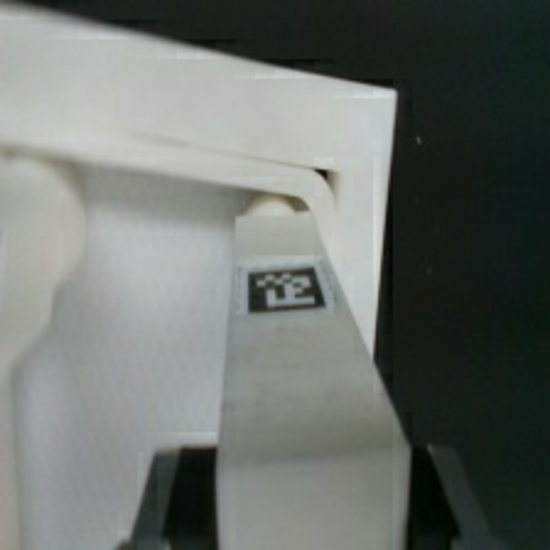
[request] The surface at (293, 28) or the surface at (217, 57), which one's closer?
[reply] The surface at (217, 57)
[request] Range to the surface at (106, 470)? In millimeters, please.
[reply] Around 195 mm
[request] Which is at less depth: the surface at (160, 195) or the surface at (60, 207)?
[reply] The surface at (60, 207)
